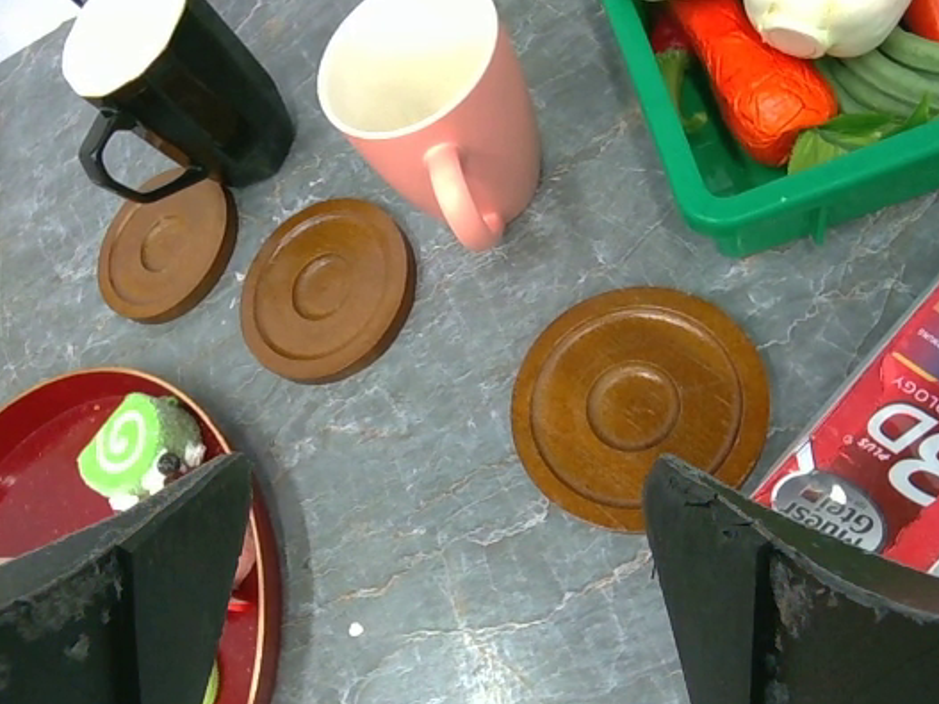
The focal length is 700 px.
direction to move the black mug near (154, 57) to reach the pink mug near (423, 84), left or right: right
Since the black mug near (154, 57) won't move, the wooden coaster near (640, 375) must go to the left in the image to meet it.
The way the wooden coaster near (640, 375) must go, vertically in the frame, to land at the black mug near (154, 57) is up.
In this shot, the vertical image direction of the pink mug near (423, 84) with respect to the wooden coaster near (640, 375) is up.
